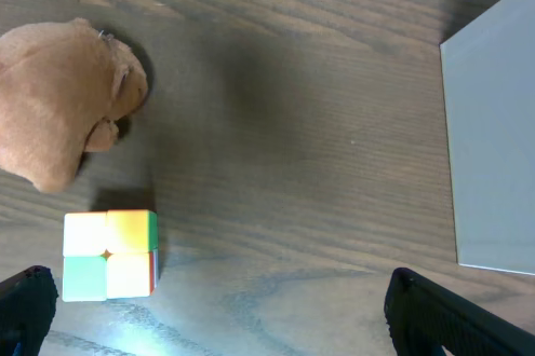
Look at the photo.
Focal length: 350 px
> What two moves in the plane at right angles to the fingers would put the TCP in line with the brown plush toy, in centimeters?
9.1 cm to the left / 2.5 cm up
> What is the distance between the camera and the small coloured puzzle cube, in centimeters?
20.2 cm
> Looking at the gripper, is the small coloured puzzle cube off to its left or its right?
left
